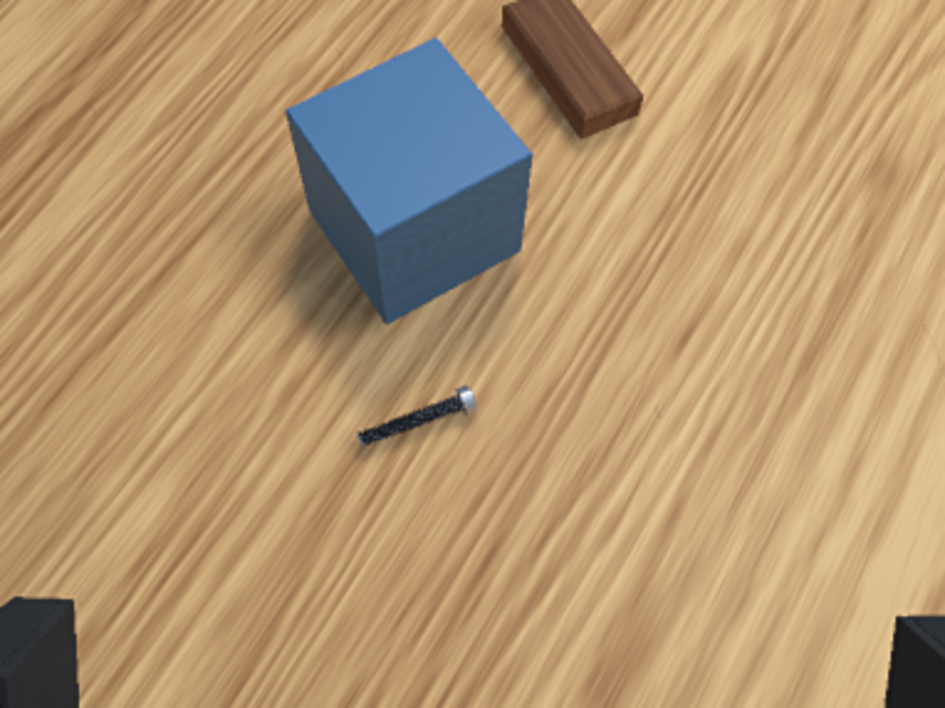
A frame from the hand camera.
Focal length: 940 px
[request] is pixel (540, 659) more right than the gripper fingers
(Y/N)
[reply] Y
[request] Next target the block @ (572, 60): what gripper-frame move gets the fingertips there? Measure in cm. Use signs: + is left and down and forward.
[reply] [-4.0, -9.5, 20.9]
[request] Could you work out how far sideways the hand must move to line up with the bolt @ (421, 417)? Measure in cm. Positive means left.
[reply] 0.7
[request] What up/down adjustment of the end effector, in its own frame, centers it on the block @ (411, 177)? Measure in cm. Positive means down.
[reply] -5.8
[request] How far away along the pointing direction is the block @ (411, 177) from the gripper fingertips? Measure in cm.
[reply] 14.2
